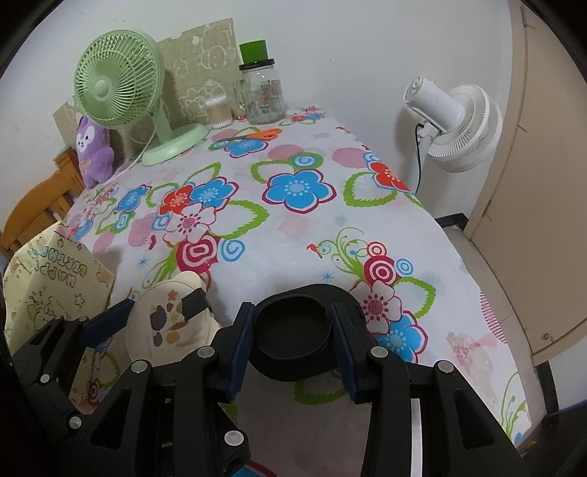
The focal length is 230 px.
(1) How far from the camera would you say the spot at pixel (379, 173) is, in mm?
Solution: 261 mm
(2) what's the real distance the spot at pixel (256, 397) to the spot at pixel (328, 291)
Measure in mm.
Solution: 83 mm
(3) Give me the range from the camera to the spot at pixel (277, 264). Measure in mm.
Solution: 186 mm
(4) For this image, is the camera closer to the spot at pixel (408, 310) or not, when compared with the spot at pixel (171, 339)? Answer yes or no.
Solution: no
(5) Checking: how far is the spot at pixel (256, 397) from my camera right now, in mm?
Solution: 116 mm
